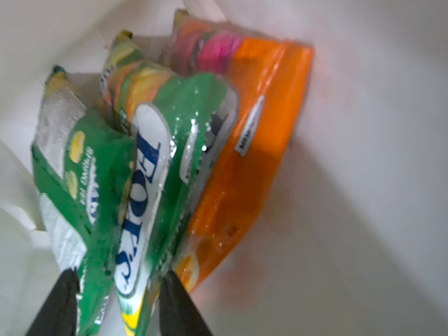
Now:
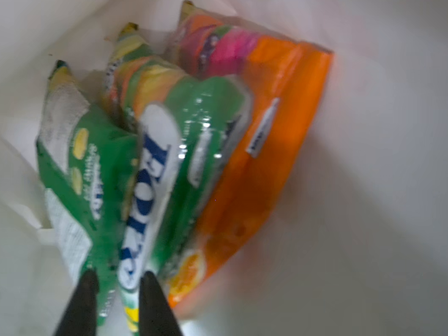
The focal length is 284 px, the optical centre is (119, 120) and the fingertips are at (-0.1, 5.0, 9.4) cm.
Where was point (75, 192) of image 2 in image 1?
[70, 197]
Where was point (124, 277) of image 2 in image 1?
[120, 282]
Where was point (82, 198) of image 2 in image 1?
[78, 202]
